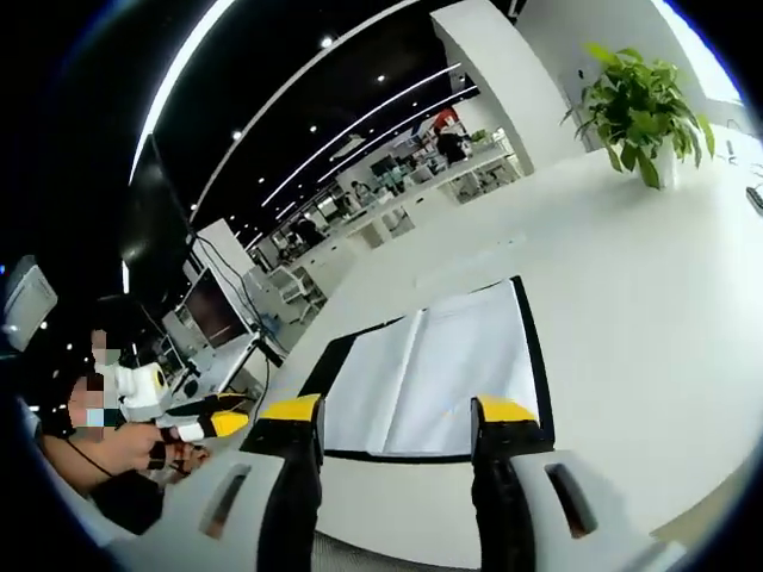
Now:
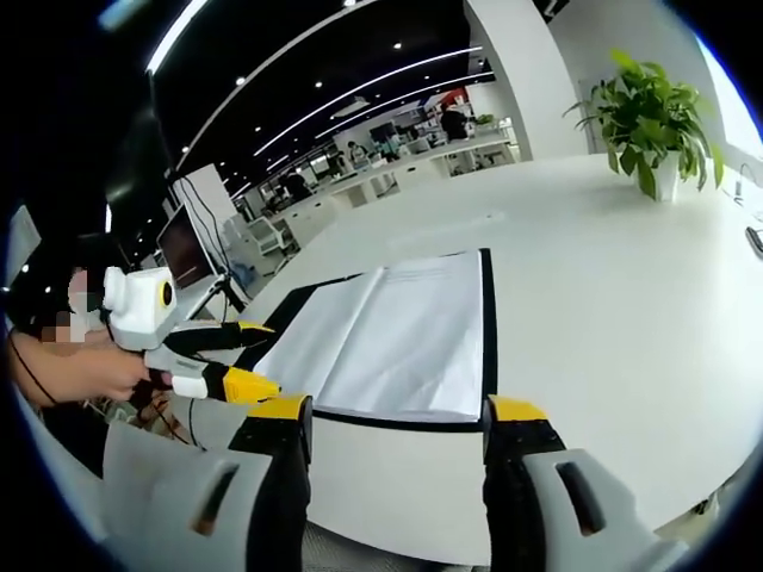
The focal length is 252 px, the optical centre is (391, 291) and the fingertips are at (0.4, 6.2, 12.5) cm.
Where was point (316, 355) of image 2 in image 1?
[375, 404]
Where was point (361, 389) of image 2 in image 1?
[427, 430]
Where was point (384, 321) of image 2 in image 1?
[435, 361]
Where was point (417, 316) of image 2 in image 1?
[466, 352]
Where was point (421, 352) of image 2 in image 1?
[478, 386]
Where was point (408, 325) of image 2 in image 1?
[460, 363]
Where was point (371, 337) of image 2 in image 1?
[426, 379]
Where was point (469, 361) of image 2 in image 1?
[523, 387]
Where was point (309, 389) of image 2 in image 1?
[374, 436]
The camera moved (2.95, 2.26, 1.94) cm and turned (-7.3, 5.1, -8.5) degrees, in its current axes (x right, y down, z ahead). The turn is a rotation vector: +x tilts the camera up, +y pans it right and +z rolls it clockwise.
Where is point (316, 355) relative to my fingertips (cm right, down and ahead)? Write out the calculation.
Match in image 1: (375, 404)
Lens distortion: small
With the camera's turn undone = (375, 404) rotated by (7.3, -5.1, 8.5) degrees = (340, 363)
Shift in x = 340 - 316 = 24 px
Pixels from centre = 340 - 391 = -51 px
Depth = (focal length * move right - pixels from centre * move ahead) / shift = (252 * 2.95 - (-51) * 1.94) / 24 = (743.4 - (-98.94)) / 24 = 842.34 / 24 = 35.1 cm
Right of the camera: about -11.0 cm
Down from the camera: about 9.5 cm
Offset = (right, down, depth) - fingertips = (-11.0, 9.5, 35.1) - (0.4, 6.2, 12.5) = (-11.4, 3.3, 22.6) cm
If I closed now, would that point be between the fingertips? no
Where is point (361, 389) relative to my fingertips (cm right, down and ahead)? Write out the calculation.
Match in image 1: (427, 430)
Lens distortion: too large to triangulate
Depth by eye: about 26.3 cm
Right of the camera: about -3.3 cm
Down from the camera: about 10.8 cm
Offset = (right, down, depth) - fingertips = (-3.3, 10.8, 26.3) - (0.4, 6.2, 12.5) = (-3.7, 4.6, 13.8) cm
If I closed now, would that point be between the fingertips? no
